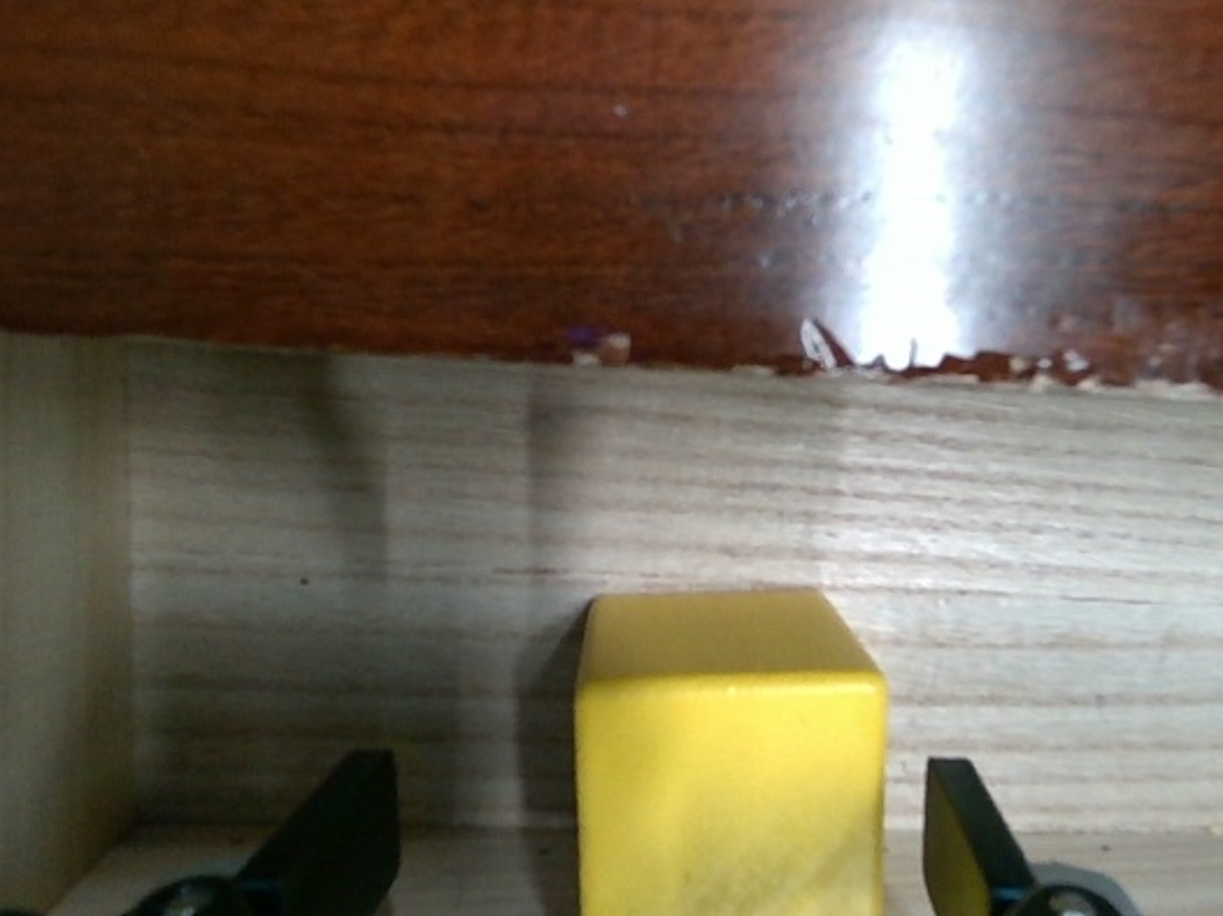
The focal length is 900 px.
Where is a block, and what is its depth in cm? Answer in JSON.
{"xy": [731, 717], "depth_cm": 14.5}
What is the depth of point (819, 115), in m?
0.095
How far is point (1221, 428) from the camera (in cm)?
20.1
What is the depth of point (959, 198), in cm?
9.8
